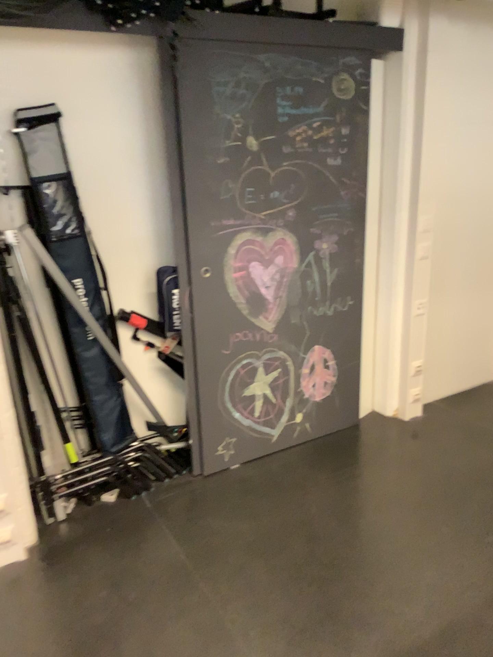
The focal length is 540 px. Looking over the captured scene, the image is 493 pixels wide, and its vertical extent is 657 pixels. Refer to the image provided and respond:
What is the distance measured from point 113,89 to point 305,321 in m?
1.43

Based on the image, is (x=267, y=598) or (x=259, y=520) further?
(x=259, y=520)

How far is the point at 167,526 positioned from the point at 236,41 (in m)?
2.11

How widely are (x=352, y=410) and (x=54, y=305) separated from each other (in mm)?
1787

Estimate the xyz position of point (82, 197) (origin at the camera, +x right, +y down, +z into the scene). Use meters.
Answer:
(-0.73, -0.55, 2.41)

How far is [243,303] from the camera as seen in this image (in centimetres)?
263

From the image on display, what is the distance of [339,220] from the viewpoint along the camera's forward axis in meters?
2.81

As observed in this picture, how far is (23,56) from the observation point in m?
2.17

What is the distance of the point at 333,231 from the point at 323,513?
1387 mm

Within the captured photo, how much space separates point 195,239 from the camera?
7.97 feet

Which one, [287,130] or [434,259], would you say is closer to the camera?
[287,130]

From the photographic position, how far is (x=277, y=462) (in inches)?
113

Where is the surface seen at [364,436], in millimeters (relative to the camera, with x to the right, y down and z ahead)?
(678, 655, 3082)

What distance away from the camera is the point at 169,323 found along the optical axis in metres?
2.60

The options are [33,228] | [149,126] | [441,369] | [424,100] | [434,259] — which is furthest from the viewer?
[441,369]

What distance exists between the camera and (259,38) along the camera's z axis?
231cm

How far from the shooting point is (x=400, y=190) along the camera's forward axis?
2.87 metres

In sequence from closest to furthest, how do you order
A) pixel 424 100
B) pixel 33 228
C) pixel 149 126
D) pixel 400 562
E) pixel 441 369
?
1. pixel 400 562
2. pixel 33 228
3. pixel 149 126
4. pixel 424 100
5. pixel 441 369

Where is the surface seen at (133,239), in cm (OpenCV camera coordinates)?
(-53, -39, 259)

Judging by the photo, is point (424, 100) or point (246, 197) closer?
point (246, 197)

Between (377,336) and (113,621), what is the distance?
79.6 inches

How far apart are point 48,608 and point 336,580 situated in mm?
1068

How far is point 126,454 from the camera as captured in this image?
2.67m
